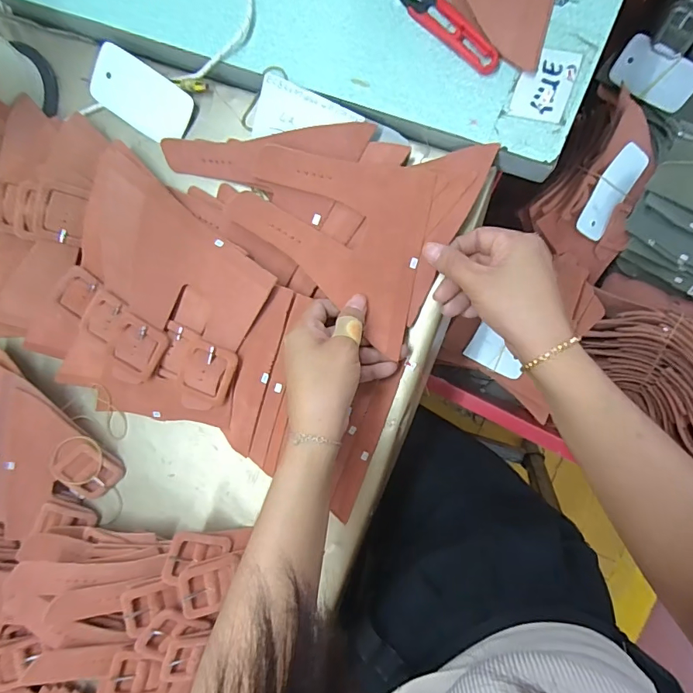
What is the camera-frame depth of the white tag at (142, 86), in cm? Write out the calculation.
Opposite edges: (94, 66), (189, 126)
Actual size across the line of sight ≈ 10.5 cm
Size in pixels = √((189 − 94)² + (126 − 66)²) = 112 px
Focal length ≈ 440 px
Distance = focal length × actual size / size in pixels = 440 × 10.5 / 112 = 41.2 cm
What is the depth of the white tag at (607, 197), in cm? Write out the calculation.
Opposite edges: (639, 147), (582, 235)
Actual size across the line of sight ≈ 12.1 cm
Size in pixels = √((639 − 582)² + (235 − 147)²) = 105 px
Distance = focal length × actual size / size in pixels = 440 × 12.1 / 105 = 50.7 cm
